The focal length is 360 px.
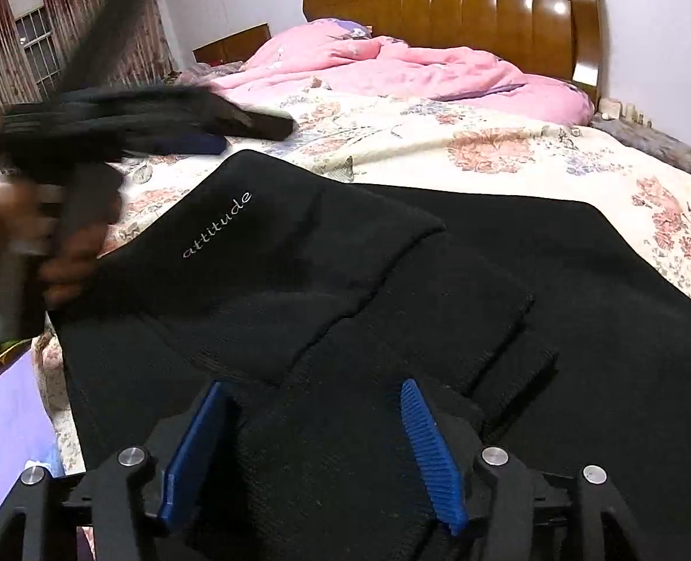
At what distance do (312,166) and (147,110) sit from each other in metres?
0.226

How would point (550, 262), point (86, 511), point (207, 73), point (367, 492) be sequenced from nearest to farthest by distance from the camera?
point (86, 511)
point (367, 492)
point (550, 262)
point (207, 73)

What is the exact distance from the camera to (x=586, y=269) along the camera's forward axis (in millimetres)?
156

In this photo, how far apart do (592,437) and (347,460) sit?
89mm

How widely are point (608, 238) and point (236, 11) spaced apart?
3.388m

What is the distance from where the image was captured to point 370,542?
0.260 ft

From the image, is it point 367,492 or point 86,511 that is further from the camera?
point 367,492

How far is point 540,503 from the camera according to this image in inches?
2.35

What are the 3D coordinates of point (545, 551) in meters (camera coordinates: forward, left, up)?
(0.068, -0.059, -0.075)

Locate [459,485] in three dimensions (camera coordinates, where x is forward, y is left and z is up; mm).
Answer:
(65, -25, -43)

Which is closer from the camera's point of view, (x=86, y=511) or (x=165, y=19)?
(x=86, y=511)

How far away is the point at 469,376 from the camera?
0.377 feet

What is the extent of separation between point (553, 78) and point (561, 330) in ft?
4.997

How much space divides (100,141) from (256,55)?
6.081 feet

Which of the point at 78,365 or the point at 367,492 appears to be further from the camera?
the point at 78,365

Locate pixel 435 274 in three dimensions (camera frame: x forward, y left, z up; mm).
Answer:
(148, -38, 3)

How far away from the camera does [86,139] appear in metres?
0.114

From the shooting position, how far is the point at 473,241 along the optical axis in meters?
0.187

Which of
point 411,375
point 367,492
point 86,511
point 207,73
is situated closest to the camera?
point 86,511

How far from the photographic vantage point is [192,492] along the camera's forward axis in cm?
6.8

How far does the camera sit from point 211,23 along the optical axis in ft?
8.760

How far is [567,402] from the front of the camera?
110 millimetres

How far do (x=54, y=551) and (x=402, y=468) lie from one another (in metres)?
0.094
